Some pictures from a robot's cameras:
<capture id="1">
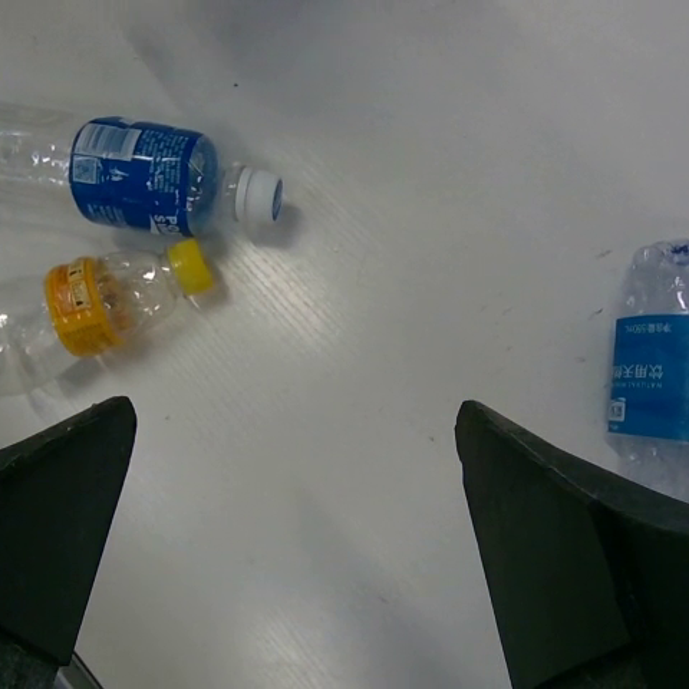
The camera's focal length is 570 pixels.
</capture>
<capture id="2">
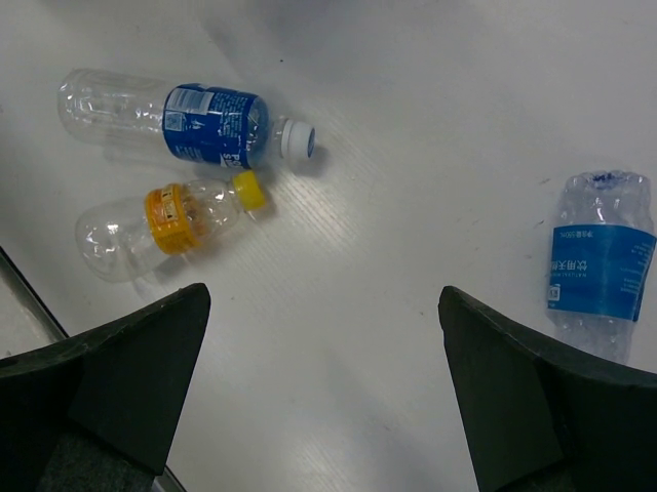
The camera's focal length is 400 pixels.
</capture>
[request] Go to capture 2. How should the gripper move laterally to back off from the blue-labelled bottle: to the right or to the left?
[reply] left
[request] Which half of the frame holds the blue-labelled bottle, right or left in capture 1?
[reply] right
